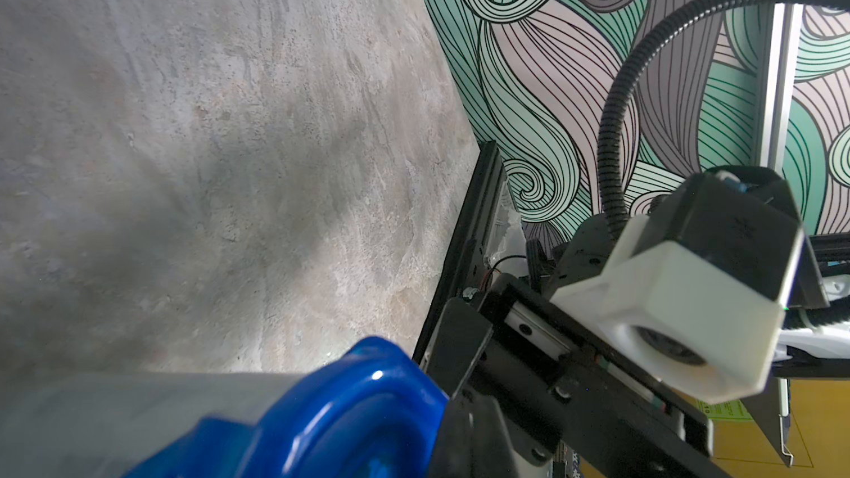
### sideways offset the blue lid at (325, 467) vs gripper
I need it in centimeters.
left: 2.7 cm

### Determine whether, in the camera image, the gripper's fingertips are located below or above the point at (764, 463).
above

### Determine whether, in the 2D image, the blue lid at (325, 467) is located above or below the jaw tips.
below

